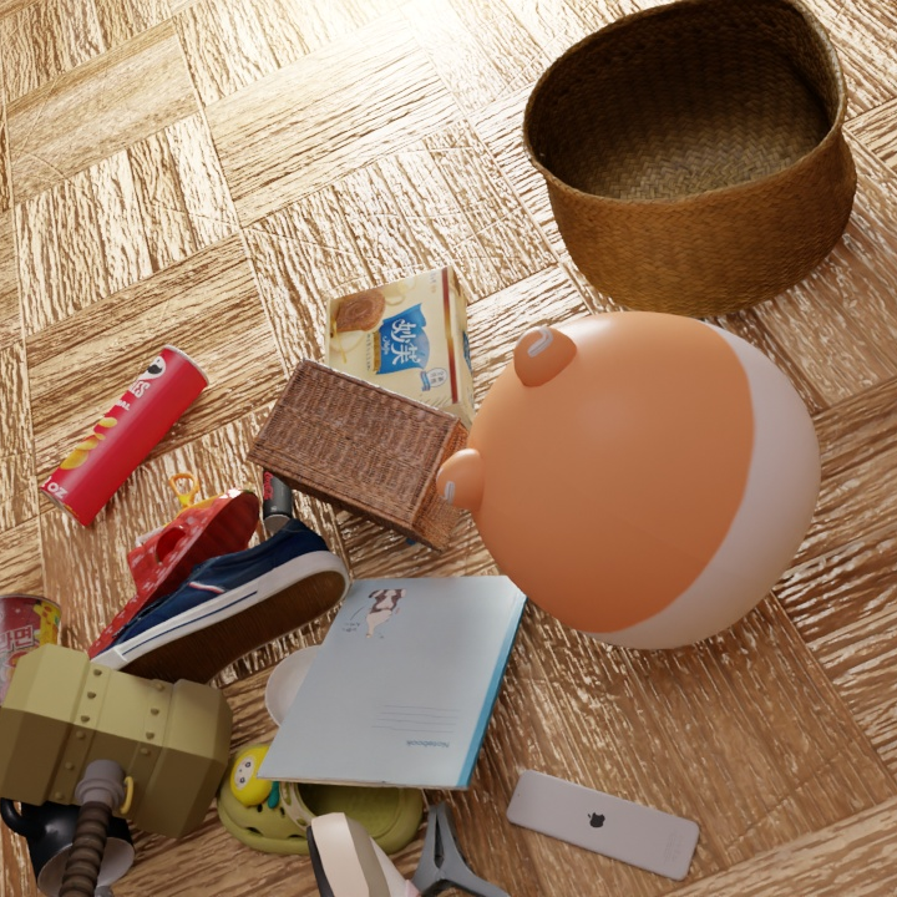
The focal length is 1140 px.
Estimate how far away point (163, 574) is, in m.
1.11
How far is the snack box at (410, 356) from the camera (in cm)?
123.1
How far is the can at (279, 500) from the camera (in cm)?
119.6
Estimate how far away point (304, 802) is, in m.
0.91
